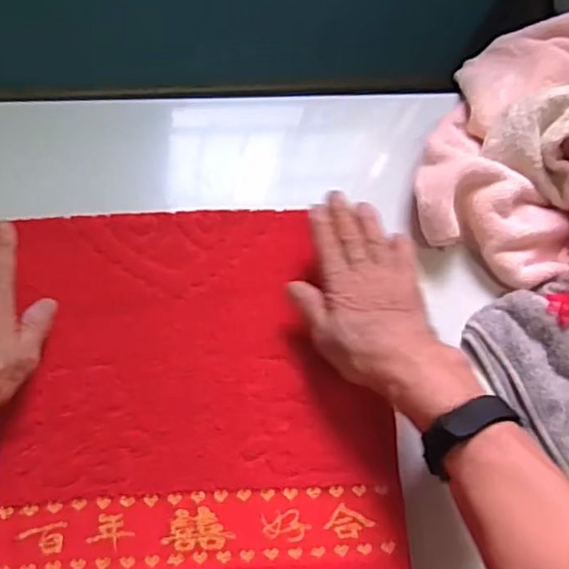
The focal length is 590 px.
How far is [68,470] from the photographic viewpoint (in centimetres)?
43.6

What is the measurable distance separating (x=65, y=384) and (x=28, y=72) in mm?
915

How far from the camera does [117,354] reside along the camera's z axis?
0.479m

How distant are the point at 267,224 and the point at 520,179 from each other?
219 millimetres

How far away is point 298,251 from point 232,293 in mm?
73

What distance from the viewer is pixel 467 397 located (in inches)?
16.52

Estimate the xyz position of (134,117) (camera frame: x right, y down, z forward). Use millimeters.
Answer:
(-377, -395, 1483)

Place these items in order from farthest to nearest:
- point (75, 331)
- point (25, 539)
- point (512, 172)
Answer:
1. point (512, 172)
2. point (75, 331)
3. point (25, 539)

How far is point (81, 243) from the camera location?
20.17 inches

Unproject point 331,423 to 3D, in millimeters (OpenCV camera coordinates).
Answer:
(36, 119, 498)

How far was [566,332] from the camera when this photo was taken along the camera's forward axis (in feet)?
1.785

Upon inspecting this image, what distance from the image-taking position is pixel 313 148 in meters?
1.821

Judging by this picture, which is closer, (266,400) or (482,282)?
(266,400)

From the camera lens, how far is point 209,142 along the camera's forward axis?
1836 mm

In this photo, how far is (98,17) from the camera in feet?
3.839

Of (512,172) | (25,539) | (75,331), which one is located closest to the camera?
(25,539)

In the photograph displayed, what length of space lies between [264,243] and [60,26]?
855 millimetres

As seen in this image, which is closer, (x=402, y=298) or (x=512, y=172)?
(x=402, y=298)

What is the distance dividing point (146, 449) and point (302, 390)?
140 mm

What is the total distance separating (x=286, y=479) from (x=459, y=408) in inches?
5.76

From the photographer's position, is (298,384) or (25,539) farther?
(298,384)

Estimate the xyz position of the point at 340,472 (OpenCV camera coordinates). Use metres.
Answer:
(0.044, 0.157, 0.482)

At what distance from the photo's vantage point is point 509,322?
0.554 metres
